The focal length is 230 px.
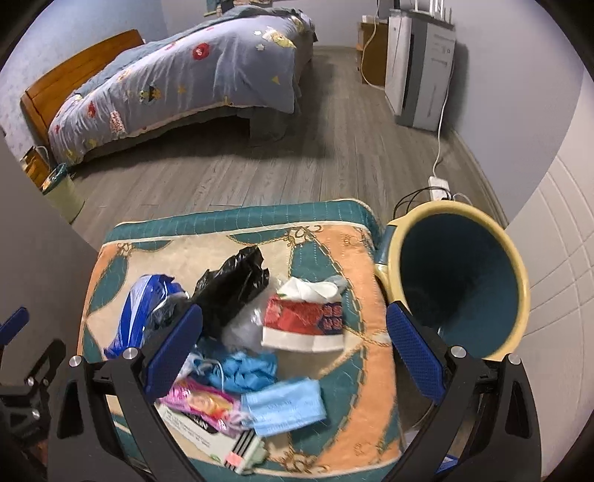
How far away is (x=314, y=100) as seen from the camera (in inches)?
44.17

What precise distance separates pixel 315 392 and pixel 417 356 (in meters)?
0.156

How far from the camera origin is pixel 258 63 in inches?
22.83

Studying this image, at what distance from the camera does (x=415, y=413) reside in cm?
34.0

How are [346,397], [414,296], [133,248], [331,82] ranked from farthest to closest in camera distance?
1. [331,82]
2. [414,296]
3. [133,248]
4. [346,397]

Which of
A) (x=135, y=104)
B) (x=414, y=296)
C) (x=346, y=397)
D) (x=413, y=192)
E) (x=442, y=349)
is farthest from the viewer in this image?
(x=135, y=104)

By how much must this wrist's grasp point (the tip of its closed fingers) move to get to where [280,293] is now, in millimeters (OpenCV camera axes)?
(-14, 12, 89)

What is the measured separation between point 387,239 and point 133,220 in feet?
2.885

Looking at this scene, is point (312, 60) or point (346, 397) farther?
point (312, 60)

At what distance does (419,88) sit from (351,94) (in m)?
0.528

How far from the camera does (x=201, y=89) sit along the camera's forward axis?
2.221 ft

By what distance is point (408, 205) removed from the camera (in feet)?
2.055

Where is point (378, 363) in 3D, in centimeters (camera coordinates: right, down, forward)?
(9.4, 13.5, 21.8)

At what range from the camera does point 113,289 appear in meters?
0.308

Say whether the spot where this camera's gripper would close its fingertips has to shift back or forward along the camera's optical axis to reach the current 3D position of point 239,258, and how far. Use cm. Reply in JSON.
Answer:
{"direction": "forward", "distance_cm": 8.9}

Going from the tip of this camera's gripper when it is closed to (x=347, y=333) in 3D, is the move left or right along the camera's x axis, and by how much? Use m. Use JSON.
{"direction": "right", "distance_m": 0.060}

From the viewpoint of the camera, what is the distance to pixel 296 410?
0.177 metres

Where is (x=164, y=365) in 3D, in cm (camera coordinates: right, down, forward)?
(-4.7, 4.4, 6.5)

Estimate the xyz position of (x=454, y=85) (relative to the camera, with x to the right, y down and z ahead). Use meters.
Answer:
(0.744, -0.735, 0.665)

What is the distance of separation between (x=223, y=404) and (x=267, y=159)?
802 millimetres

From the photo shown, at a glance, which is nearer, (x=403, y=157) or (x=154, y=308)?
(x=154, y=308)

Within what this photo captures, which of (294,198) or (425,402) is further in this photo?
(294,198)

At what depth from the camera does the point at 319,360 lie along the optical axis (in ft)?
0.754

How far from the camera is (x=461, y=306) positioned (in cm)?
38.0

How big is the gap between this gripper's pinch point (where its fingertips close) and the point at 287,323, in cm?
8.6

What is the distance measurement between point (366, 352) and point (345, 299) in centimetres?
7.0

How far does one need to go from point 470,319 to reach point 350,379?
315mm
